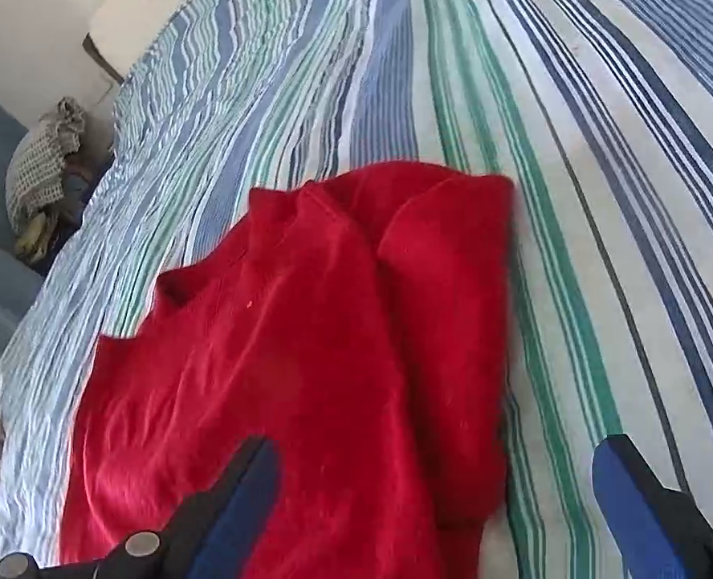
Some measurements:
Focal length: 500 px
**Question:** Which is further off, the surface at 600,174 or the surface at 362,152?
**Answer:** The surface at 362,152 is deeper.

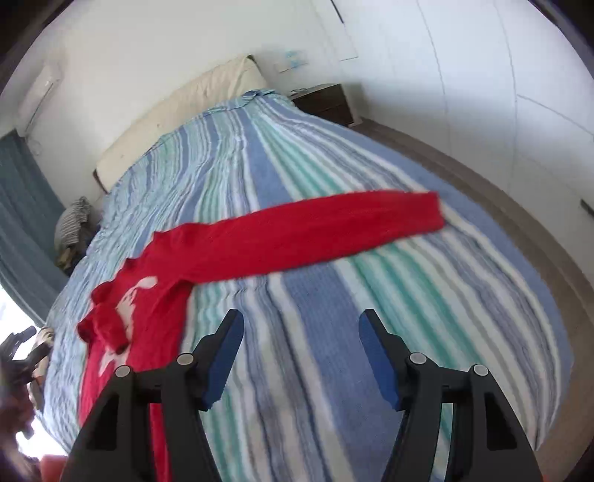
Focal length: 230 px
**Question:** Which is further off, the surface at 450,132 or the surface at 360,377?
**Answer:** The surface at 450,132 is deeper.

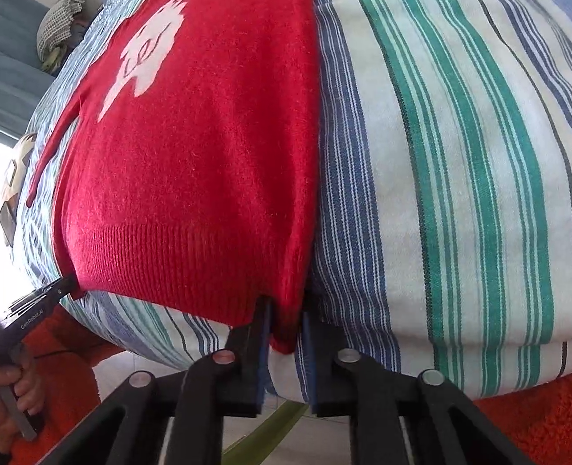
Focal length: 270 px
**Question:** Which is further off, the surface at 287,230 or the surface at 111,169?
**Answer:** The surface at 111,169 is deeper.

